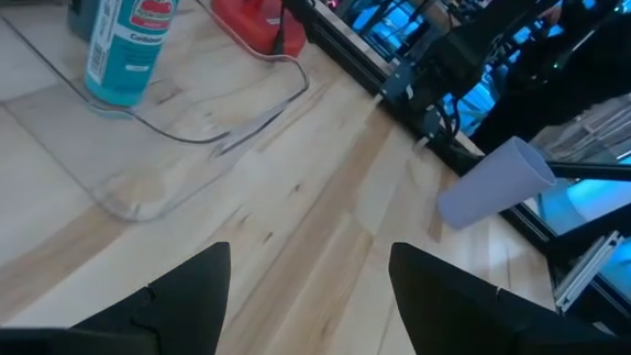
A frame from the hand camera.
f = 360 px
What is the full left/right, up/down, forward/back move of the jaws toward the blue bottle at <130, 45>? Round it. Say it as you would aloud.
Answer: Left by five inches, up by three inches and forward by seven inches
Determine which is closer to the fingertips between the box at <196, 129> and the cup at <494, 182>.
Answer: The box
